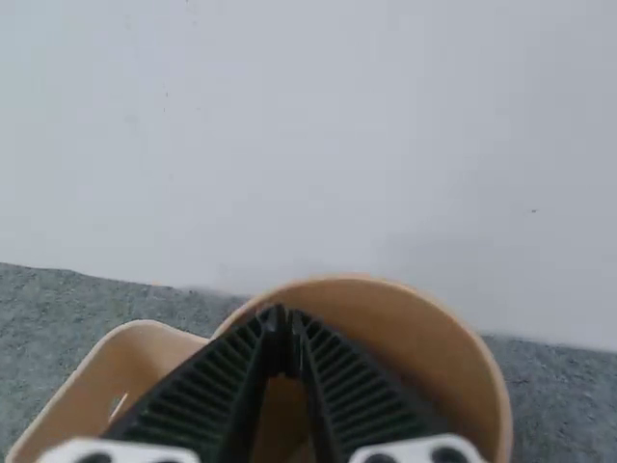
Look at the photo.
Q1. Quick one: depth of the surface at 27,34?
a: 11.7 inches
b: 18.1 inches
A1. a

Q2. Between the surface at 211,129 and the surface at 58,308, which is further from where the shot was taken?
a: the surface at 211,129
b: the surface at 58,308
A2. b

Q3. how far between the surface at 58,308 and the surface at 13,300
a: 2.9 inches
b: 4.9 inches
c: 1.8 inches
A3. c

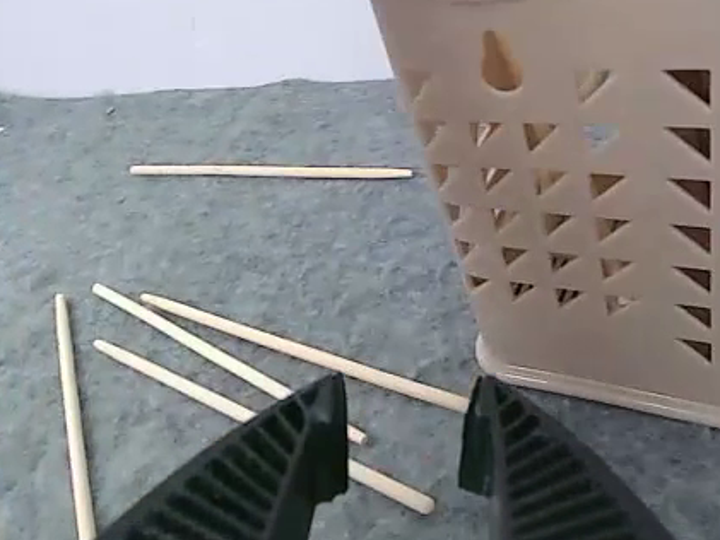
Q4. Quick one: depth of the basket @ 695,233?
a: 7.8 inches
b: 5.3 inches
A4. a

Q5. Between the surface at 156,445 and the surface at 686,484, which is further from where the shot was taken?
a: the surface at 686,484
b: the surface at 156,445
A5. b

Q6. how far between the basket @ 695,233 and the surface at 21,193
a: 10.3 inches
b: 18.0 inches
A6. b

